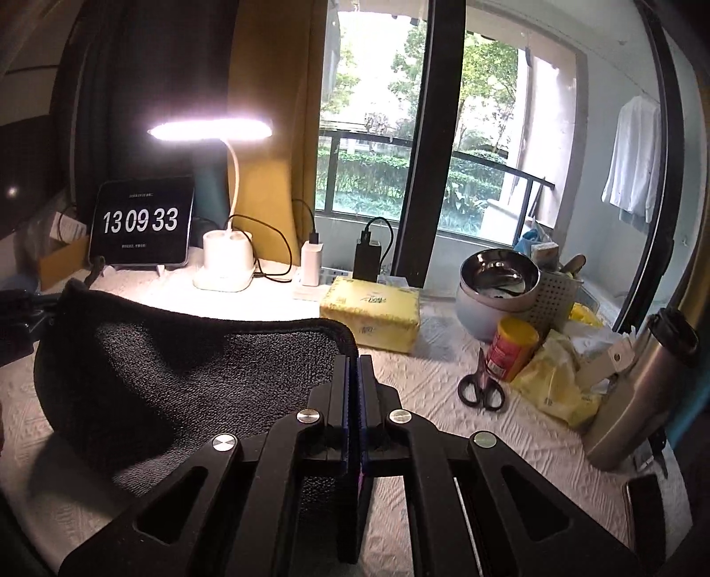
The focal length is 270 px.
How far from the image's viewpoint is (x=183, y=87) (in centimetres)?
32.0

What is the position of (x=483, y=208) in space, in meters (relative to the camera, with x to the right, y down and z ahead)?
(1.203, -0.752, 2.219)

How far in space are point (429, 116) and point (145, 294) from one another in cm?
60.3

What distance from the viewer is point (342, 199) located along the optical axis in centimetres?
210.7

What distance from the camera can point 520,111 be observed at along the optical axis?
1835mm

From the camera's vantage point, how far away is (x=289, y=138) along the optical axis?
34.9 cm

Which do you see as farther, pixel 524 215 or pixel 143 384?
pixel 524 215

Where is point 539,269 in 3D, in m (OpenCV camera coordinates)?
(0.278, -0.032, 0.335)

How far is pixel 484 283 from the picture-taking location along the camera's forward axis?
36.5 centimetres

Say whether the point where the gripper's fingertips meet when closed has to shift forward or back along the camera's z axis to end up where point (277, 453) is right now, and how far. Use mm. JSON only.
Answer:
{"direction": "back", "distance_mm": 71}

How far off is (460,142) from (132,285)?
8.368 feet

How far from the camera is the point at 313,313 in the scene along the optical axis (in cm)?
39.2

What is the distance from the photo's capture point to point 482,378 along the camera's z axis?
292 millimetres

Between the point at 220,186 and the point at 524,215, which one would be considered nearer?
the point at 220,186

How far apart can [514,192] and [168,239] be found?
2.35m

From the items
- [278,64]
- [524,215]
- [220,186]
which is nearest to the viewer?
[278,64]

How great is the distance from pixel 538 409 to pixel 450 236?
1.99 m

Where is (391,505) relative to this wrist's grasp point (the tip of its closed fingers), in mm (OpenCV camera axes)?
(29, 127, 29)

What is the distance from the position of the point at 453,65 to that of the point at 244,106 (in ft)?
1.30

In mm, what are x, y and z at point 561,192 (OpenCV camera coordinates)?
(1610, -752, 1547)

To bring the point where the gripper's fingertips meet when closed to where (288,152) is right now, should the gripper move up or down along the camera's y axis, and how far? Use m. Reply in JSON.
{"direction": "up", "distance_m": 0.241}

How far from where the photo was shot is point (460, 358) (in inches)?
12.90

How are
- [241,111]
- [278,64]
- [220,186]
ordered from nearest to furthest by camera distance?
[278,64] → [241,111] → [220,186]

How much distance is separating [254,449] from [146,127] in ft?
2.06

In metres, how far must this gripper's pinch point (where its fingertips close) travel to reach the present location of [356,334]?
0.20

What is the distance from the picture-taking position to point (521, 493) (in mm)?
44

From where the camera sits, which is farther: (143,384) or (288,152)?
(288,152)
